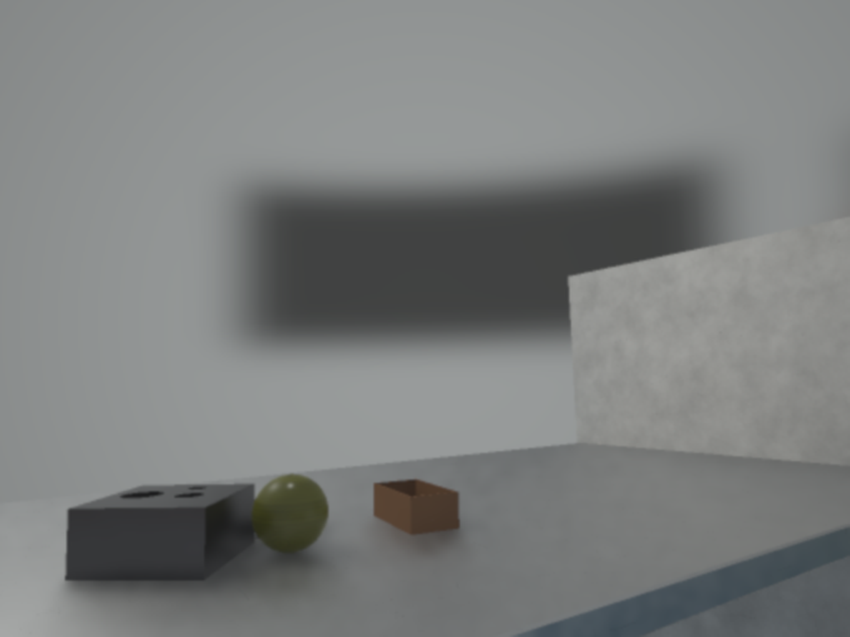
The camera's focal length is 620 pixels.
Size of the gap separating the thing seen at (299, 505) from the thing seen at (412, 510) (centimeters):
8.2
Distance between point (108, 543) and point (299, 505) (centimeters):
14.6
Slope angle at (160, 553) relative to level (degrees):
90
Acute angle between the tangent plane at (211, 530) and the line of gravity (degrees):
0
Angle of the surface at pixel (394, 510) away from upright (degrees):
0
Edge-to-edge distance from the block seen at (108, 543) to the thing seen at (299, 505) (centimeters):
1.1
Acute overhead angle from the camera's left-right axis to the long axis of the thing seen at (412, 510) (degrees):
65
